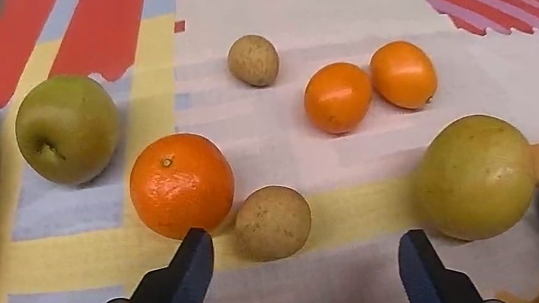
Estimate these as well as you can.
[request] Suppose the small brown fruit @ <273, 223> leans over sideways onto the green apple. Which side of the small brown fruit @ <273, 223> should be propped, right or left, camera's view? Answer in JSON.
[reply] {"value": "left"}
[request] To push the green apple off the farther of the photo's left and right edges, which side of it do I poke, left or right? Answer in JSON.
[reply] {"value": "left"}
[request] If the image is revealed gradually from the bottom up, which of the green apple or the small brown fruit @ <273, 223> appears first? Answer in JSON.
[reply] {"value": "the small brown fruit"}
